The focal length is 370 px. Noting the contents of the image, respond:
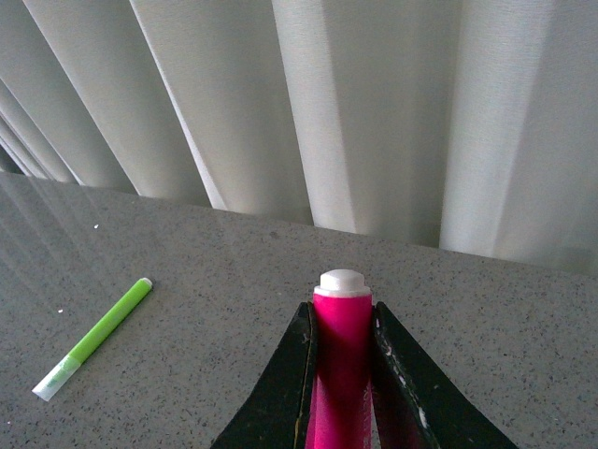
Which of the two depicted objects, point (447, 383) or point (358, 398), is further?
point (358, 398)

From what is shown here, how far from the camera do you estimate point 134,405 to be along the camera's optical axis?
0.967ft

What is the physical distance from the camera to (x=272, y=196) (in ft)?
1.520

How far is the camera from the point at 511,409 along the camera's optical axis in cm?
23.9

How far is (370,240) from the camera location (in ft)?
1.284

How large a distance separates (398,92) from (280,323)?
23.0 centimetres

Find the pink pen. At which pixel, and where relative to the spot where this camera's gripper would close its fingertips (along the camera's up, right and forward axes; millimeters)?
(343,355), offset (-7, 2, -14)

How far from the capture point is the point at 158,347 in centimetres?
33.5

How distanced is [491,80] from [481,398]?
21.2cm

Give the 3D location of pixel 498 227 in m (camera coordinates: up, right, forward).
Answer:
(0.001, 0.174, 0.324)

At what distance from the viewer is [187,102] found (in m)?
0.368

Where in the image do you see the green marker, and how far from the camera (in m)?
(94, 340), 0.340 m

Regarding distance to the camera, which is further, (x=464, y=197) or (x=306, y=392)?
(x=464, y=197)

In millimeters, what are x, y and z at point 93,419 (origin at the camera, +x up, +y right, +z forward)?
(-151, -163, 293)

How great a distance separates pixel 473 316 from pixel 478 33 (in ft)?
0.679

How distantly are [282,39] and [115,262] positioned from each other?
322 millimetres

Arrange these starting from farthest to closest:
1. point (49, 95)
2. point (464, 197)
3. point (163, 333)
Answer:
1. point (49, 95)
2. point (163, 333)
3. point (464, 197)

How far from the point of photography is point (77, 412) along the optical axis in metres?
0.301

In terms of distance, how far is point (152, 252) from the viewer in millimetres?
445
